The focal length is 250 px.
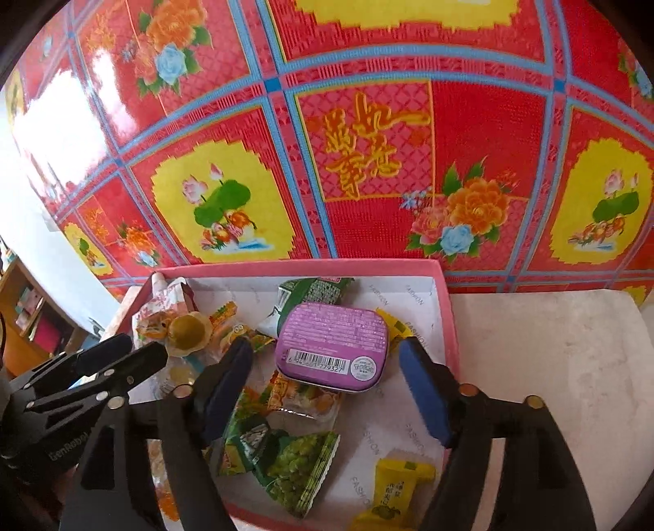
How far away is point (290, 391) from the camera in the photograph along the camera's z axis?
0.420 feet

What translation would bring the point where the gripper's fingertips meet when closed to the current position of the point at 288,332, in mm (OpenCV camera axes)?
(-23, -5, 4)

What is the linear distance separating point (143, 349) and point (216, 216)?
0.107 meters

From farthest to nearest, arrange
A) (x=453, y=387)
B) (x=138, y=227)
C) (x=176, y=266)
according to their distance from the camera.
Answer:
(x=176, y=266) > (x=138, y=227) > (x=453, y=387)

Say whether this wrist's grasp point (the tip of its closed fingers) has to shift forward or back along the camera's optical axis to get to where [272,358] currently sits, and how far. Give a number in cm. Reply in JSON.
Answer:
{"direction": "forward", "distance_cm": 3.5}

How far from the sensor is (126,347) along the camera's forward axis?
0.144 meters

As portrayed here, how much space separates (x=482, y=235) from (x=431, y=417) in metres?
0.120

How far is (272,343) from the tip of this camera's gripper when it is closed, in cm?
6.0

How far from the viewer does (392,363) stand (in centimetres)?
14.8

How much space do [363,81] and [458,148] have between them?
5.8 cm

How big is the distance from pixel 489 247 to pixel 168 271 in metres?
0.290

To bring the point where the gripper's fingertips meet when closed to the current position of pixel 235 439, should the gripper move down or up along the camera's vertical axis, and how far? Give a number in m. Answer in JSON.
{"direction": "down", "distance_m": 0.047}

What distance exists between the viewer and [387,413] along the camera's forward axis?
12.7 centimetres

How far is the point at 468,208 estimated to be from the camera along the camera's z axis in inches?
5.07

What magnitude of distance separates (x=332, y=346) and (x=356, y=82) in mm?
131

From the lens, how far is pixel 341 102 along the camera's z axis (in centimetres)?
10.0

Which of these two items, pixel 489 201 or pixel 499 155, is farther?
pixel 489 201

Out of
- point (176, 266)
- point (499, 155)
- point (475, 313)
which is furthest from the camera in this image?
point (176, 266)

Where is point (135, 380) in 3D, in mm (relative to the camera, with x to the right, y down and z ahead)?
(-109, 61, 102)

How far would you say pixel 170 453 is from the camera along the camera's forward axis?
0.043m

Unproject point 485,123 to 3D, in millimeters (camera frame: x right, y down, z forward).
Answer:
(78, -74, 89)

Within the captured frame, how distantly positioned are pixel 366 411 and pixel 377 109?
16.2cm

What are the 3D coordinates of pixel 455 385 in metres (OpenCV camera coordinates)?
(0.045, 0.039, 0.073)

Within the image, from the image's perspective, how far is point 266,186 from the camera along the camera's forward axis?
14.5 centimetres

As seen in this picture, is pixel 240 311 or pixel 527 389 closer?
pixel 527 389

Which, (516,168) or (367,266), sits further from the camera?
(367,266)

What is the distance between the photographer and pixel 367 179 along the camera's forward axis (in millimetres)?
131
